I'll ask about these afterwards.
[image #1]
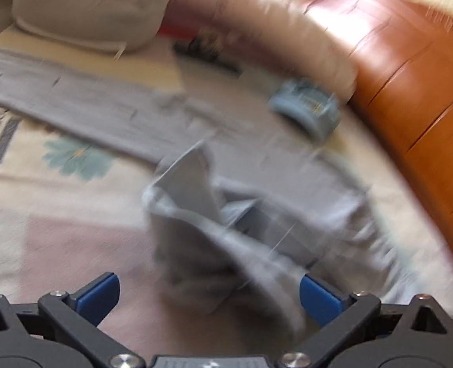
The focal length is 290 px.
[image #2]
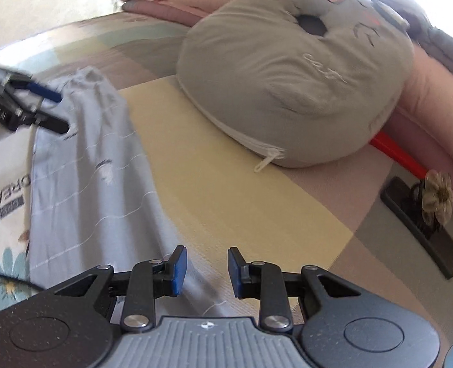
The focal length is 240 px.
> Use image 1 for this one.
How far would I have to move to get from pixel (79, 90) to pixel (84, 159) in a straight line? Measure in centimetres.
13.2 cm or so.
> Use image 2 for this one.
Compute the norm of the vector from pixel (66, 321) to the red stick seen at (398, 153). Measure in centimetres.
Roughly 44.0 cm in a straight line.
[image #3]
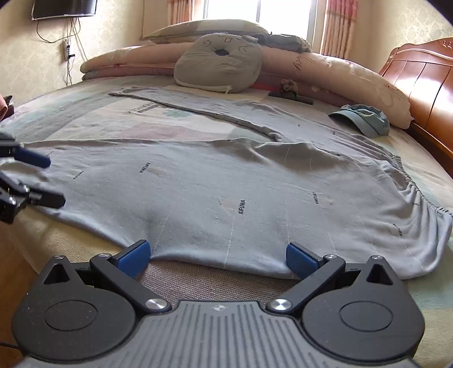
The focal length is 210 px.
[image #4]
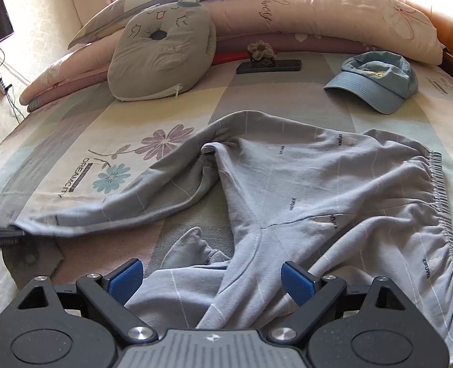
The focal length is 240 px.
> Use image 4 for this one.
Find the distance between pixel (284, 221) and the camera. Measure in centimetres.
22.4 cm or so.
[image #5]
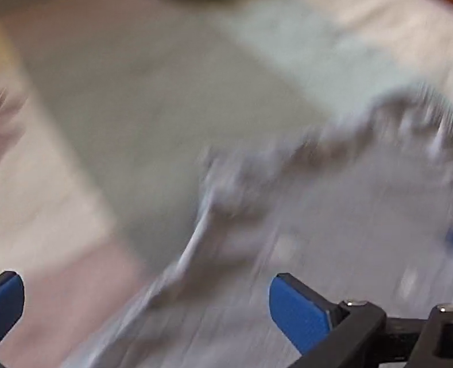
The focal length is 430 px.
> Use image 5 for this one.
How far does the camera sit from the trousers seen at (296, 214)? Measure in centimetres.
Looks like 32.4 cm.
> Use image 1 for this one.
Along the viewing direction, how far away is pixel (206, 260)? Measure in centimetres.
About 19.4 cm.
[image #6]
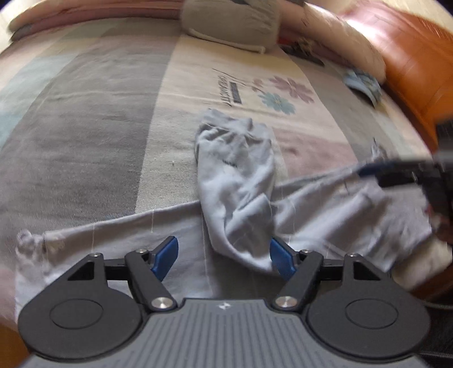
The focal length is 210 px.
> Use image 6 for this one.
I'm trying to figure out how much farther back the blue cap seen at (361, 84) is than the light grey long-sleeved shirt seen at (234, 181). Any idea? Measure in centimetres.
The blue cap seen at (361, 84) is 33.6 cm farther back.
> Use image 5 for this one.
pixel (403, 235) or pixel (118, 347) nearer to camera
The nearer one is pixel (118, 347).
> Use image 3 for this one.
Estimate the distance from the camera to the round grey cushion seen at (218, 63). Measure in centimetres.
I'd say 62.4 cm.
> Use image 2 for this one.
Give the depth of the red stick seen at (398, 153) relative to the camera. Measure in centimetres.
I'd estimate 32.0 cm.
